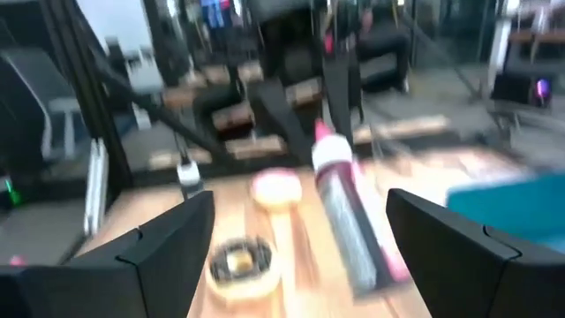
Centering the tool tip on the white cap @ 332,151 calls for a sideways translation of 2.2 centimeters right.
